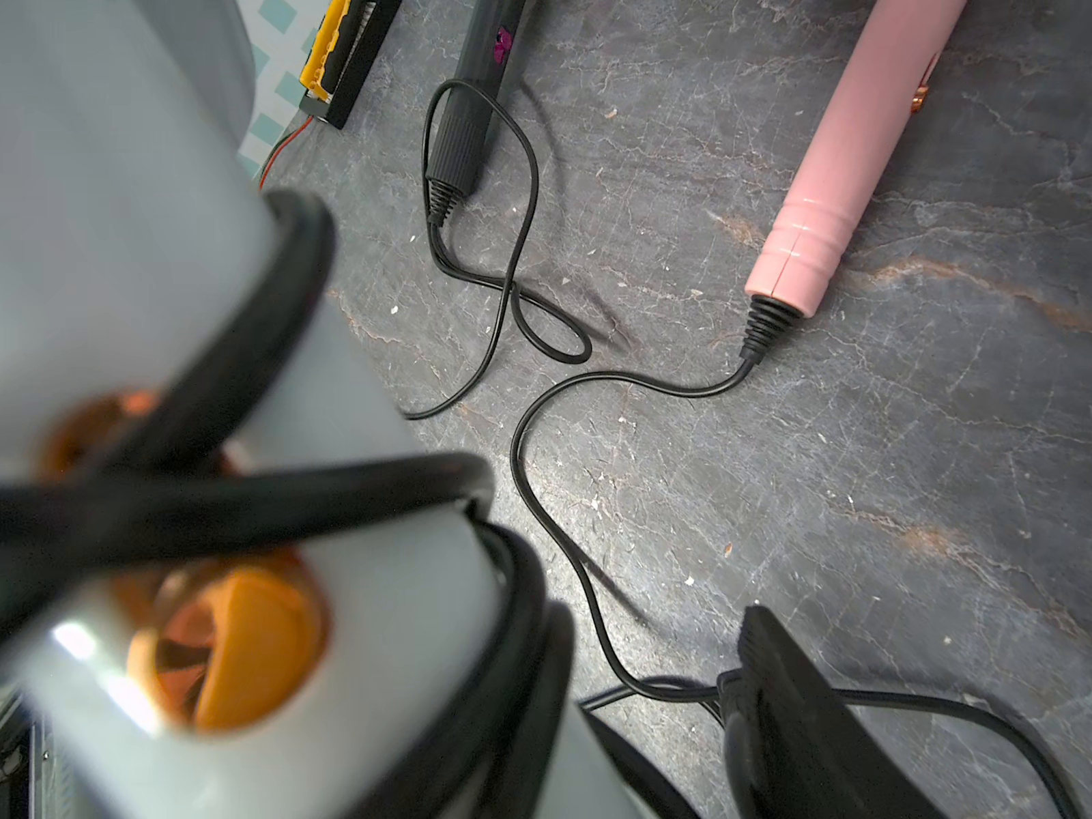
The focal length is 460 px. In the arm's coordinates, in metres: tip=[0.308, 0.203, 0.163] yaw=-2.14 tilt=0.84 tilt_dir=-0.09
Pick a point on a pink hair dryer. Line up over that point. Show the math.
Pink hair dryer: at (878, 95)
Going straight down, the gripper lands at: (721, 584)
Offset right in the picture: about 0.088 m
Offset up in the picture: about 0.195 m
Picture right, in the arm's axes = (cos(yaw), sin(yaw)) = (cos(-2.14), sin(-2.14)) = (-0.539, -0.842)
Picture up, in the arm's axes = (-sin(yaw), cos(yaw)) = (0.842, -0.539)
Move = offset right * picture right + offset up * picture up = 0.088 * (-0.539, -0.842) + 0.195 * (0.842, -0.539) = (0.117, -0.179) m
Target = tip + move = (0.308, 0.203) + (0.117, -0.179) = (0.425, 0.024) m
Distance to move = sqrt(0.117^2 + (-0.179)^2) = 0.214 m
Lined up already (within 0.02 m)? 0.214 >= 0.02, so no
